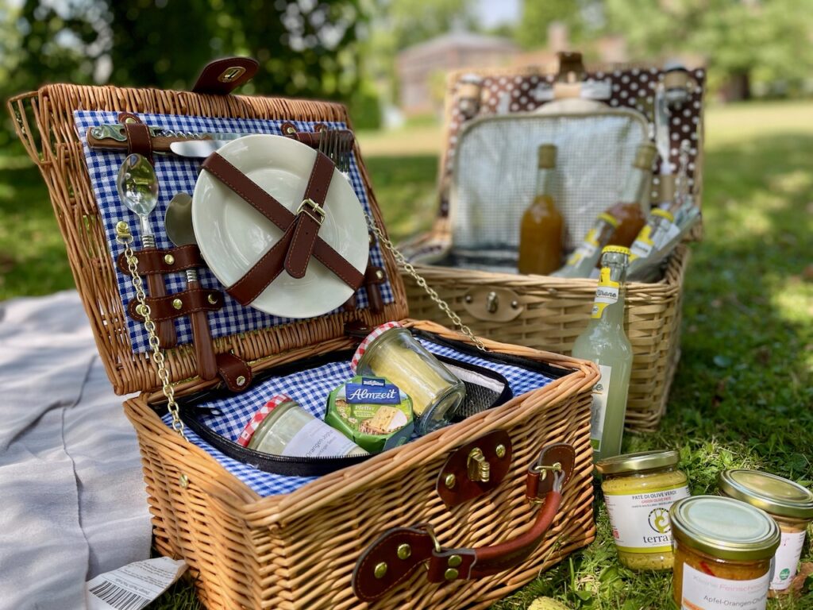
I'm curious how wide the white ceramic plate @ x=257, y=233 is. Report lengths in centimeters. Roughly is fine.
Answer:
I'd estimate 17 cm.
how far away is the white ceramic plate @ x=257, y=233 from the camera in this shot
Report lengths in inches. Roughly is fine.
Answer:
Roughly 39 in from the viewpoint.
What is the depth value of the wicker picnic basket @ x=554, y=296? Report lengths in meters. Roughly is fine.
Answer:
Maybe 1.17 m.
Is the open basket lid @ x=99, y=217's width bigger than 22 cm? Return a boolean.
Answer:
True
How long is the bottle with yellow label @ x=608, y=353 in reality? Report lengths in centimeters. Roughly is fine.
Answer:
Probably 24 cm.
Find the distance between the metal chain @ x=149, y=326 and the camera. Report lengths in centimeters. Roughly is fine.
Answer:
I'd estimate 91 cm.
